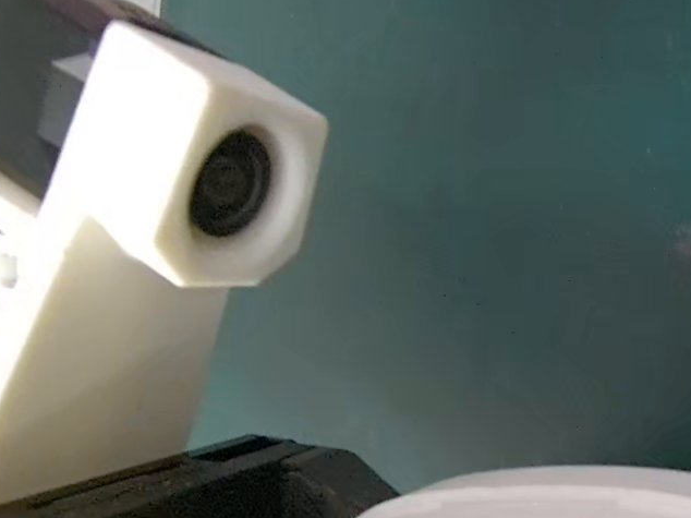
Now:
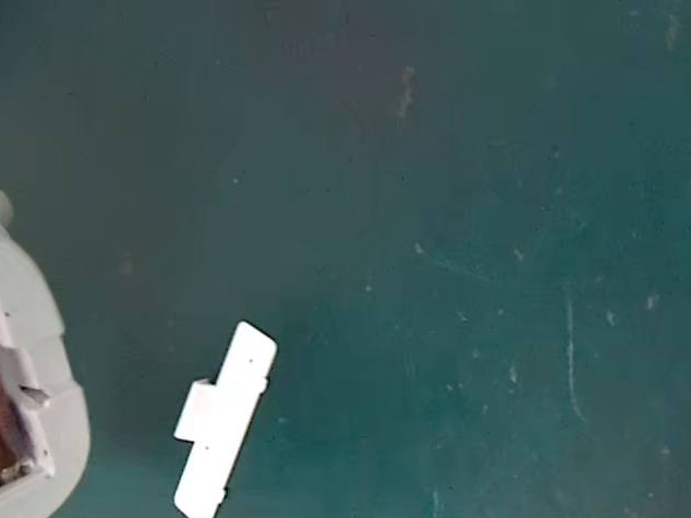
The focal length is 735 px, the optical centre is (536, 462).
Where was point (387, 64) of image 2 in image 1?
out of view
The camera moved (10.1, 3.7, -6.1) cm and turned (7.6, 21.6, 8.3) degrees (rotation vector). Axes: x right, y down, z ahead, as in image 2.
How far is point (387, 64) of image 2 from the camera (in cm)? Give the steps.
Match in image 1: out of view, so can't triangulate
Estimated depth ≈ 20.4 cm
